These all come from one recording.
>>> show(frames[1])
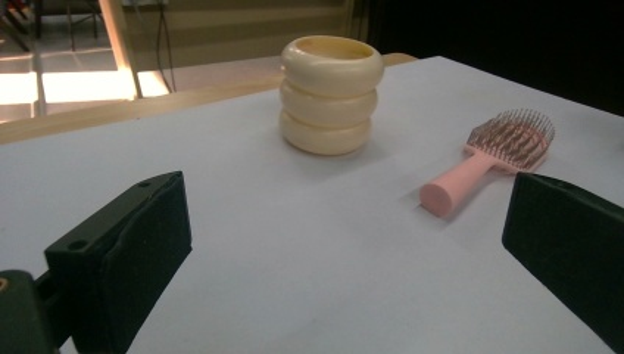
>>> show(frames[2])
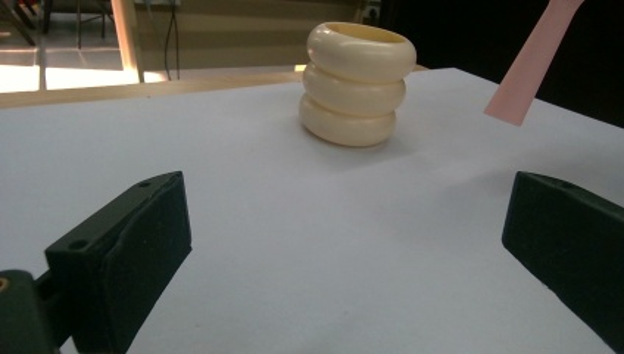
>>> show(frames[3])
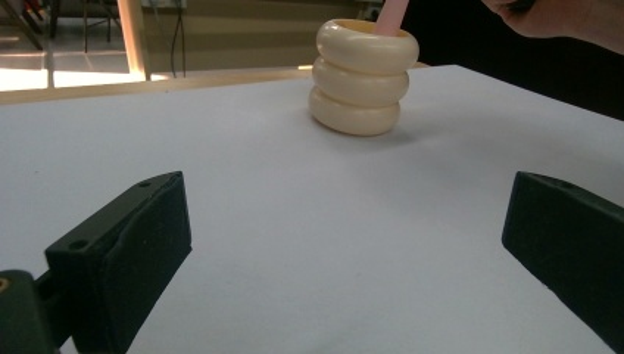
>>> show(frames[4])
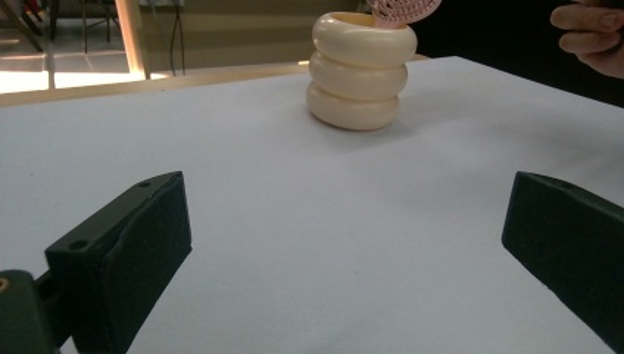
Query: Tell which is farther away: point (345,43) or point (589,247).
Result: point (345,43)
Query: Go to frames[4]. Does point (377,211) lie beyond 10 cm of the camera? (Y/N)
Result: Y
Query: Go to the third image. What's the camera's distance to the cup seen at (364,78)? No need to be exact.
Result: 30 cm
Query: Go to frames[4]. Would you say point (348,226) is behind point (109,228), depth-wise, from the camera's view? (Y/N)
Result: Y
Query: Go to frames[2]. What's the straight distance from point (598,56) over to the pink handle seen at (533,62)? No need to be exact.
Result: 53 cm
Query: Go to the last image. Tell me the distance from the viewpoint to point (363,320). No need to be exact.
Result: 16 cm
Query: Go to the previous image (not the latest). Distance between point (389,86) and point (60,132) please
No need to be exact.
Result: 29 cm
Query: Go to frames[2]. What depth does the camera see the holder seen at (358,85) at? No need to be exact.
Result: 28 cm
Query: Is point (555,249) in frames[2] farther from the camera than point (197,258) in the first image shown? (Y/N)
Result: N
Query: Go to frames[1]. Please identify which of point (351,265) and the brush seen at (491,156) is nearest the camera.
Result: point (351,265)
